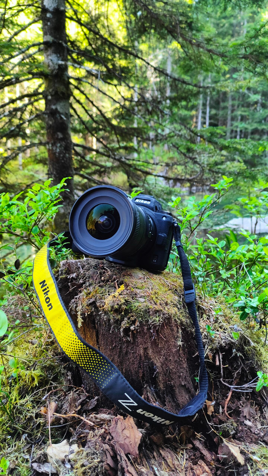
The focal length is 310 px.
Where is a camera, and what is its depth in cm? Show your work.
Pixel: (121, 228)
Edge pixels: (71, 211), (171, 244)
Size in pixels = √((171 - 71)² + (244 - 211)²) = 105 px
True size ≈ 15.0 cm
Distance = focal length · true size / size in pixels = 310 · 15.0 / 105 = 44.3 cm
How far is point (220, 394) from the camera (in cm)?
42.6
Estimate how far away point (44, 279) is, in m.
0.440
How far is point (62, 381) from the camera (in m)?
0.445
